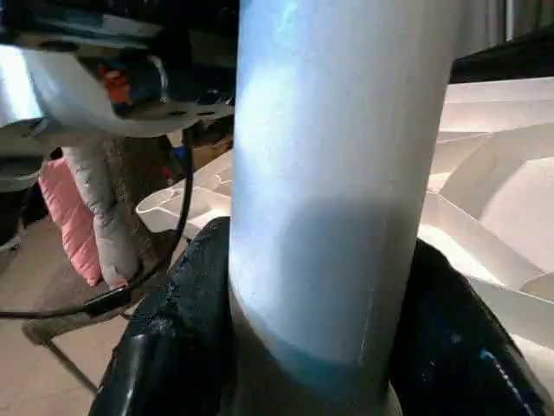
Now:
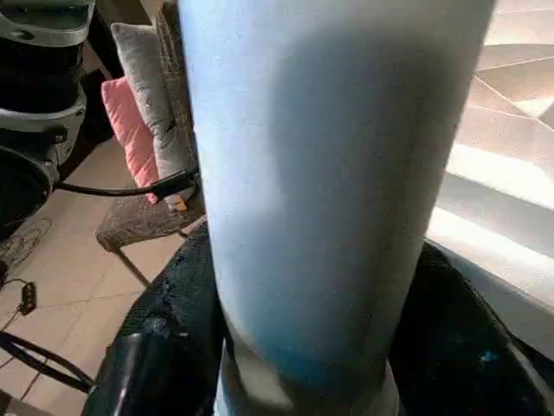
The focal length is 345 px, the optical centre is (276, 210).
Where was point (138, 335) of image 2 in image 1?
on the gripper
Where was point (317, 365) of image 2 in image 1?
moved
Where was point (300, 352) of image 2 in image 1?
moved
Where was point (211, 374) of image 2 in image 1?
on the gripper
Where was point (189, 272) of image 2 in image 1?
on the gripper
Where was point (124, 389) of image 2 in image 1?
on the gripper
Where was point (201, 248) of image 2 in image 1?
on the gripper
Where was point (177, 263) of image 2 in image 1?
on the gripper
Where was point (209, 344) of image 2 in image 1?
on the gripper
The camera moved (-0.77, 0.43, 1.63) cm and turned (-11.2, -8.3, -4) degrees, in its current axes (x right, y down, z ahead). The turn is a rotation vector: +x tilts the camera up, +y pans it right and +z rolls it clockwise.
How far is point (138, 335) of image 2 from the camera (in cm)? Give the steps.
Match in image 1: it moves with the camera, so can't triangulate
Depth by eye ≈ 6.0 cm
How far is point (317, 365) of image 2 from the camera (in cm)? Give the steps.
Match in image 1: it moved, so can't triangulate
Depth by eye ≈ 7.2 cm
